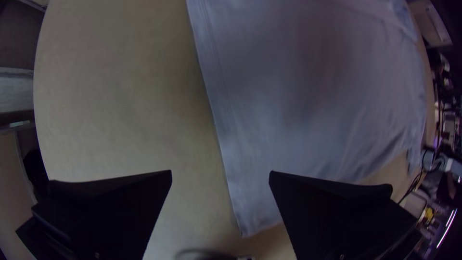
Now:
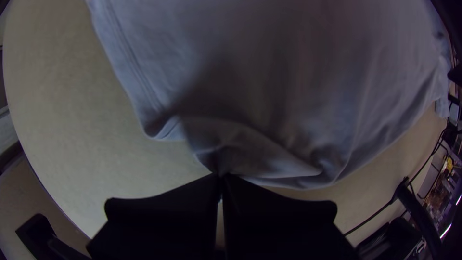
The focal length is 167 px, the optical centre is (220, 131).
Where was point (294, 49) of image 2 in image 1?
[314, 111]
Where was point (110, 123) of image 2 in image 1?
[183, 129]
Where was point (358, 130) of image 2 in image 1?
[343, 166]
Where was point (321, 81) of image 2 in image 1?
[325, 132]
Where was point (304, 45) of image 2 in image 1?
[320, 110]
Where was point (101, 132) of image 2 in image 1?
[170, 133]
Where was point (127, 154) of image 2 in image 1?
[189, 157]
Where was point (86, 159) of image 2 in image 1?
[136, 153]
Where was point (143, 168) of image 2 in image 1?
[198, 172]
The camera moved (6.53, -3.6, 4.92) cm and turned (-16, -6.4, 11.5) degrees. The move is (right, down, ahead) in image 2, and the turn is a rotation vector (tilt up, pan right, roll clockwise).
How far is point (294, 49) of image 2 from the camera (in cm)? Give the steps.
In image 1: (314, 111)
Lens distortion: too large to triangulate
Depth ≈ 8.8 cm
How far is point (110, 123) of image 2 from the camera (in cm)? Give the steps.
In image 1: (183, 129)
Lens distortion: too large to triangulate
Depth ≈ 11.4 cm
